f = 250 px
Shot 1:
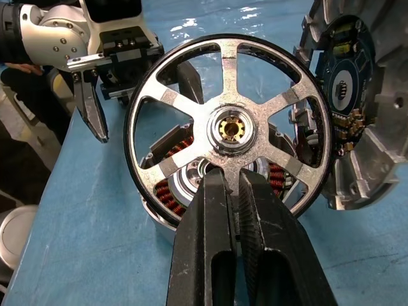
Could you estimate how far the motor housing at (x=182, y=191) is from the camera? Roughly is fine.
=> 0.12 m.
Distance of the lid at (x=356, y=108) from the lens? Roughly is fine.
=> About 0.10 m from the camera.
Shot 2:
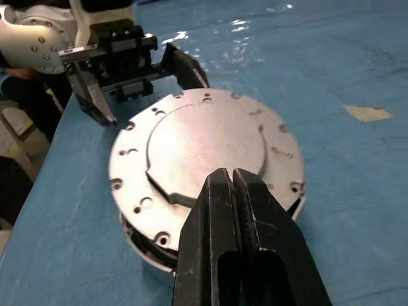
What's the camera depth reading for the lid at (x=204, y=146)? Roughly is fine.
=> Depth: 0.12 m.
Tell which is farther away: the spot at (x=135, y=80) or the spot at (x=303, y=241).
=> The spot at (x=135, y=80) is more distant.
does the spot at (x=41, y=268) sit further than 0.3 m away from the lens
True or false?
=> False
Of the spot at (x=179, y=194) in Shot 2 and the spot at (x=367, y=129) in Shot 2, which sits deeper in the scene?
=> My answer is the spot at (x=367, y=129) in Shot 2.
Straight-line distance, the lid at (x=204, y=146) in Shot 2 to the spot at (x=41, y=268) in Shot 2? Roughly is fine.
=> Close to 0.13 m.
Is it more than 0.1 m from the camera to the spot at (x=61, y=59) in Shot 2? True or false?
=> True
